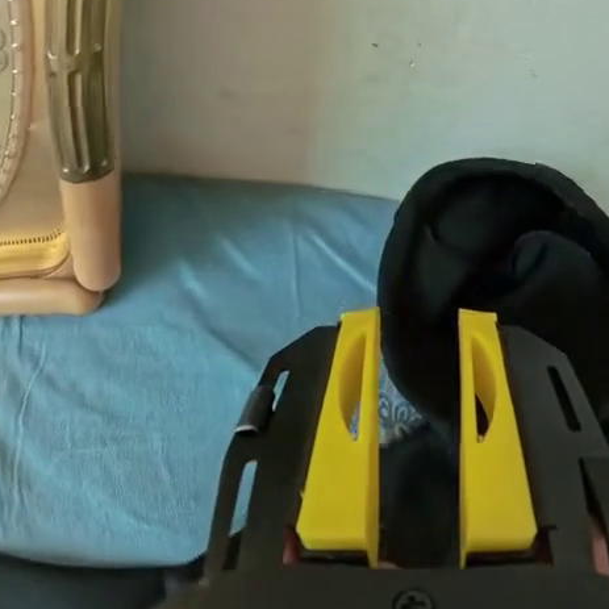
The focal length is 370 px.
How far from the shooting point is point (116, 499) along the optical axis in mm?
235

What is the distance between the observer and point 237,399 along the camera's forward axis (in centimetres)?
27.9

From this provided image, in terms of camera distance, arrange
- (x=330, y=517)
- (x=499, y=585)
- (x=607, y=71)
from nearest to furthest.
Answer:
(x=499, y=585), (x=330, y=517), (x=607, y=71)

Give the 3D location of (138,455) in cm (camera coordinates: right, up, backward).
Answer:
(-12.5, -10.4, -25.0)

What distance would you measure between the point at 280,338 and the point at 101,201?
0.537ft

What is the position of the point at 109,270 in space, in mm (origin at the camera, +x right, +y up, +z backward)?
(-140, 25, -255)

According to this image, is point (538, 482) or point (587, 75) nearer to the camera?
point (538, 482)

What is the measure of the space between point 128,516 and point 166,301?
16.1 cm

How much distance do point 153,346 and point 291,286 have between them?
0.12 m

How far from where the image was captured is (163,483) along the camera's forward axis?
24.5cm

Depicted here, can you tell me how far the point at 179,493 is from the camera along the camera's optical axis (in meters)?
0.24

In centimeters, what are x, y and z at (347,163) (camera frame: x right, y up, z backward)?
(3.5, 13.1, -33.4)

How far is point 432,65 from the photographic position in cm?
23.8

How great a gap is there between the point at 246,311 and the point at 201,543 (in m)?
0.18

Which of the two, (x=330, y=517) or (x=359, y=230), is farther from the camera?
(x=359, y=230)

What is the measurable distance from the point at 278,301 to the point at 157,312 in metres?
0.10

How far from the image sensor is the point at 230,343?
0.959ft

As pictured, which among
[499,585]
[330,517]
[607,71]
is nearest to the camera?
[499,585]

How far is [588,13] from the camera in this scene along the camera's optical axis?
167 mm

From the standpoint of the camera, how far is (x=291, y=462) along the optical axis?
0.08 meters

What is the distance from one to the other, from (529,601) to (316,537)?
39 millimetres

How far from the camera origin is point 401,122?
28.9cm
